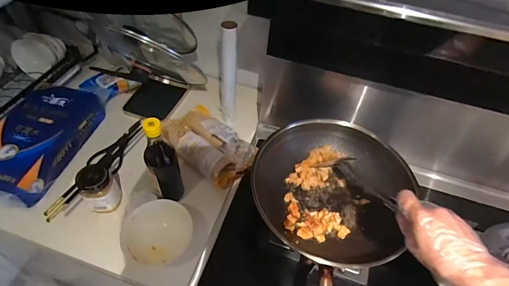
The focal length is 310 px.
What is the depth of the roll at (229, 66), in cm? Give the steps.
Opposite edges: (229, 20), (227, 123)
Physical size ≈ 26.5 cm
Apparent size = √((229 - 227)² + (123 - 20)²) = 103 px
Distance from the camera = focal length × physical size / apparent size = 310 × 26.5 / 103 = 79.8 cm
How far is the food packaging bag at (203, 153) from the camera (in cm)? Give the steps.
Opposite edges: (167, 119), (241, 177)
Physical size ≈ 24.1 cm
Apparent size = √((241 - 167)² + (177 - 119)²) = 94 px
Distance from the camera = focal length × physical size / apparent size = 310 × 24.1 / 94 = 79.5 cm
